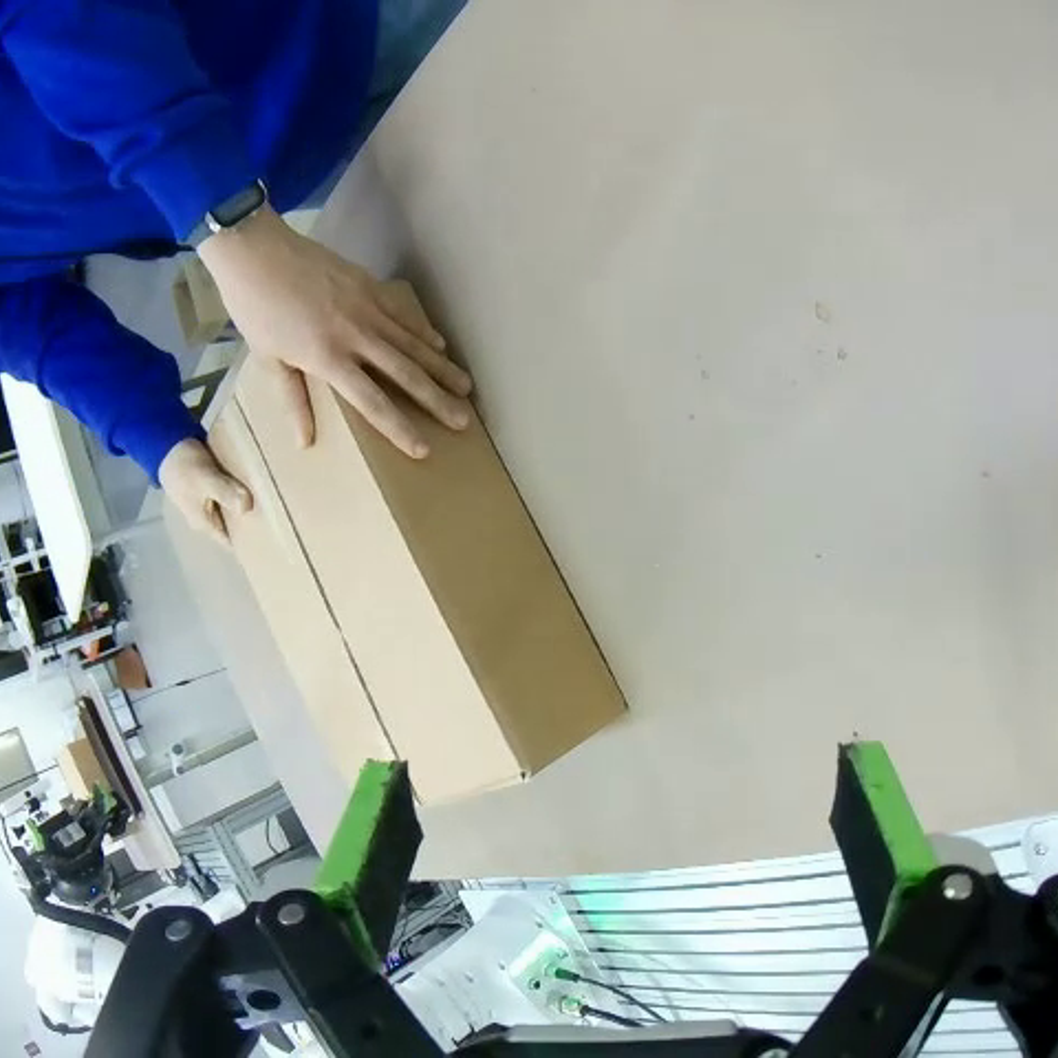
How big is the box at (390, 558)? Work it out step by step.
Physical size ≈ 27.2 cm
Opposite edges: (313, 409), (506, 783)
Size in the image = √((506 − 313)² + (783 − 409)²) = 421 px
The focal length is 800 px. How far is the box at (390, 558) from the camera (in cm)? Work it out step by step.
Distance = focal length × physical size / size in the image = 800 × 27.2 / 421 = 51.7 cm
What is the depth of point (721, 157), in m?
0.37
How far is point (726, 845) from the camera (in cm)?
51.1
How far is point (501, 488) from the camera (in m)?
0.53
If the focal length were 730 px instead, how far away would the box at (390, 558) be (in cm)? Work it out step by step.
Distance = focal length × physical size / size in the image = 730 × 27.2 / 421 = 47.2 cm
